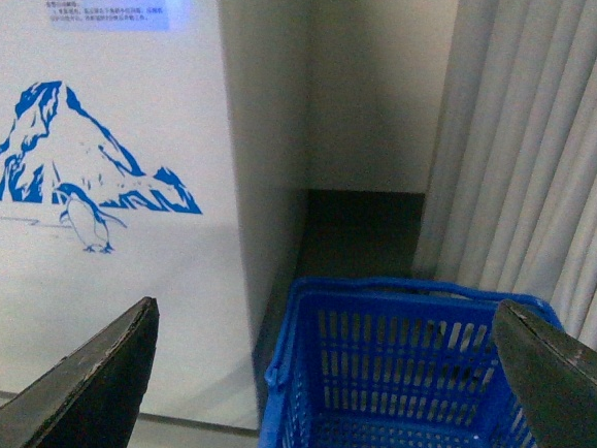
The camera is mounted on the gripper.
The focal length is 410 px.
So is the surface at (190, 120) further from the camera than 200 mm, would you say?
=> Yes.
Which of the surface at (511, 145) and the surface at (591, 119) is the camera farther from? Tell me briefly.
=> It would be the surface at (511, 145).
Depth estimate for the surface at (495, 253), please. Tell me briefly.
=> Estimated at 624 mm.
